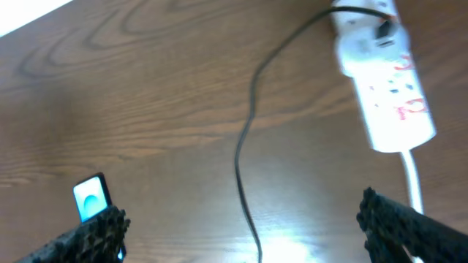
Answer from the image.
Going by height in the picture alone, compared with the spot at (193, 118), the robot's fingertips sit lower.
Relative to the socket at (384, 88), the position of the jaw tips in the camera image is lower.
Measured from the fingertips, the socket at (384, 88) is 28 cm away.
